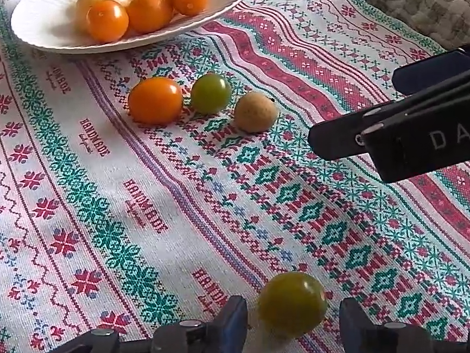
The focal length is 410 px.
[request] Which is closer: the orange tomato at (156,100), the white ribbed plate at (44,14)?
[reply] The orange tomato, by the look of it.
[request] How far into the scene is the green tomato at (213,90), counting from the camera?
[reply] 24.3 cm from the camera.
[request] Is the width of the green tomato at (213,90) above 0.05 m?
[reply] No.
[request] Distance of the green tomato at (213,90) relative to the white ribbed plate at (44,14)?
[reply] About 19.2 cm apart.
